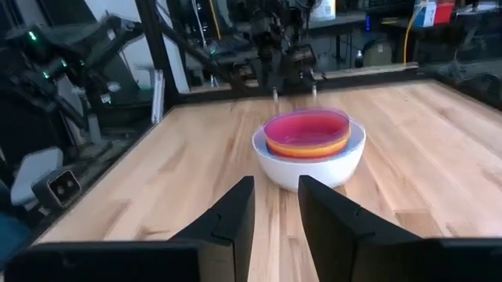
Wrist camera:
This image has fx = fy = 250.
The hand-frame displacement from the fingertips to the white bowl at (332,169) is 86mm right, 85mm down and 183mm forward.
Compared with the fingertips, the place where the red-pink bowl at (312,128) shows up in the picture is higher.
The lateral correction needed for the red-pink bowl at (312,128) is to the right.
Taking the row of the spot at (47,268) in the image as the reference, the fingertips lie above it.
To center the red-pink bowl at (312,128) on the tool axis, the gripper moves 86mm right and 69mm down.
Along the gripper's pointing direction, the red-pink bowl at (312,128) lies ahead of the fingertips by 301mm.
